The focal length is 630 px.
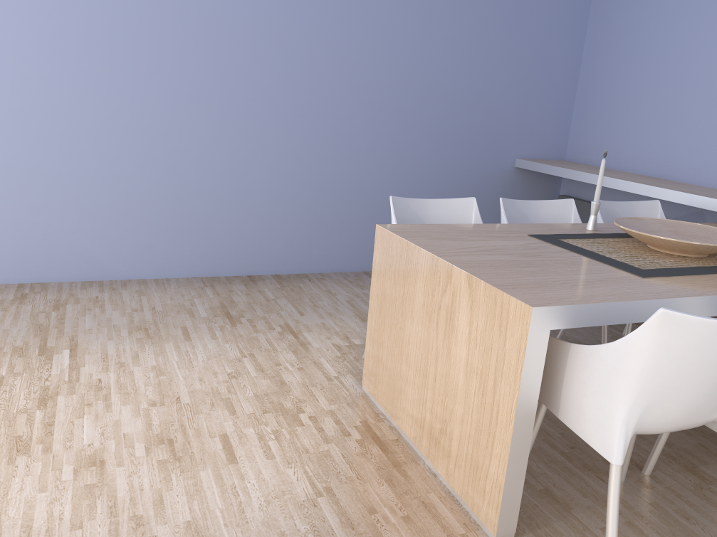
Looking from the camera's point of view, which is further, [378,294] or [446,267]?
[378,294]

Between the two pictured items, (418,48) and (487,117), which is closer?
(418,48)

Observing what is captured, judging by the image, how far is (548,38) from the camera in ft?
14.8

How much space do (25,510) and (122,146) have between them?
2368mm

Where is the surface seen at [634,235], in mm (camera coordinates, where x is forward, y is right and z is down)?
(2388, 1044, -124)

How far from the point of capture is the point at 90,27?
3.43 meters

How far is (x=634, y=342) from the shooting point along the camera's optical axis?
4.99 feet

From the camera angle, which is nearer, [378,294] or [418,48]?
[378,294]

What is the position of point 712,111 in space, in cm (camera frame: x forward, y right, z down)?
(371, 208, -92)

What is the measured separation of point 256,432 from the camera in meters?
2.29

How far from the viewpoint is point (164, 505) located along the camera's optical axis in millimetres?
1859

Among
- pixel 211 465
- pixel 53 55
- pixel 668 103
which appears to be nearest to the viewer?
pixel 211 465

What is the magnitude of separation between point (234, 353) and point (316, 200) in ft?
5.08

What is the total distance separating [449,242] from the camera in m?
2.28

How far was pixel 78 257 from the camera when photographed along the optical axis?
3735 mm

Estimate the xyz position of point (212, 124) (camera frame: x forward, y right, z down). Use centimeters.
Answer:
(382, -88, -87)

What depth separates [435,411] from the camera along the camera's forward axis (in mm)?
2109

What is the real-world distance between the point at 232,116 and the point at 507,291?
2608 mm

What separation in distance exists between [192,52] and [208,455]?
2472 mm

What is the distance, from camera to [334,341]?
3.19m

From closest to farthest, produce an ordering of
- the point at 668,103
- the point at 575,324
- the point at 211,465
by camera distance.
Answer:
the point at 575,324
the point at 211,465
the point at 668,103

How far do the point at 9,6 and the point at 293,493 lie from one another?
2919mm

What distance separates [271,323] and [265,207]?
1008mm
